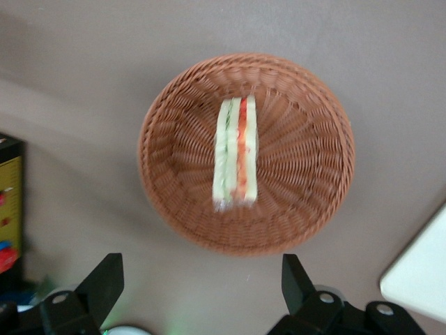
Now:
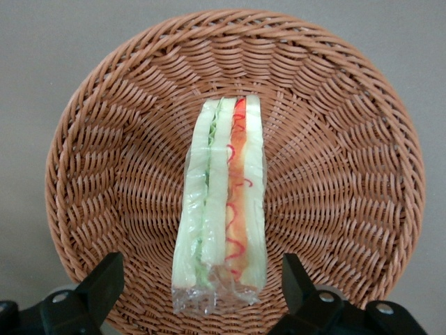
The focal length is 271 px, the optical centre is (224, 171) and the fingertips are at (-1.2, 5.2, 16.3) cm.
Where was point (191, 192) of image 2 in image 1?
[219, 156]
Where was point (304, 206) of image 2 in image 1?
[288, 159]
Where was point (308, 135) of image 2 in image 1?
[287, 116]
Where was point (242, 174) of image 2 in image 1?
[244, 145]
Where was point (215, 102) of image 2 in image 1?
[229, 102]
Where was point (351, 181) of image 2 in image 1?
[317, 143]
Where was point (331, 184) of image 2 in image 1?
[304, 145]
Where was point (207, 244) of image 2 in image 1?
[228, 179]
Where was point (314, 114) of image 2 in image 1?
[290, 103]
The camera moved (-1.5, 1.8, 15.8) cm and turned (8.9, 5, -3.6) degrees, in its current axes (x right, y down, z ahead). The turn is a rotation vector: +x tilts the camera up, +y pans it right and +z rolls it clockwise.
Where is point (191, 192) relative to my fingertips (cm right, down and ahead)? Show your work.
In image 1: (219, 156)
Lens distortion: small
Without the rotation = (219, 156) rotated by (-8.9, -5, 3.6) degrees = (195, 197)
Shift in y = 197 − 192 = 5 px, too small to triangulate
Depth by eye ≈ 16.0 cm
Right of the camera = (x − centre x) × depth ÷ focal length = (191 − 224) × 16.0 ÷ 271 = -1.9 cm
Down from the camera = (y − centre y) × depth ÷ focal length = (192 − 171) × 16.0 ÷ 271 = 1.2 cm
From the fingertips = (right, down, depth) − fingertips = (-1.9, 1.2, 16.0) − (-1.2, 5.2, 16.3) = (-0.7, -4.0, -0.3) cm
If I closed now, would that point be between the fingertips? no
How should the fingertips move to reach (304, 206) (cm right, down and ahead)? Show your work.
In image 1: (288, 159)
Lens distortion: small
Without the rotation = (288, 159) rotated by (-8.9, -5, 3.6) degrees = (263, 204)
Shift in x = 263 − 304 = -41 px
Pixels from centre = 263 − 224 = 39 px
Depth = (focal length × move right − pixels from centre × move ahead) ÷ shift = (271 × (-1.5) − 39 × 15.8) ÷ (-41) = (-406.5 − 616.2) ÷ (-41) = -1022.7 ÷ (-41) = 24.9 cm
Right of the camera = (x − centre x) × depth ÷ focal length = (304 − 224) × 24.9 ÷ 271 = 7.4 cm
Down from the camera = (y − centre y) × depth ÷ focal length = (206 − 171) × 24.9 ÷ 271 = 3.2 cm
From the fingertips = (right, down, depth) − fingertips = (7.4, 3.2, 24.9) − (-1.2, 5.2, 16.3) = (8.6, -2.0, 8.6) cm
If I closed now, would that point be between the fingertips? no
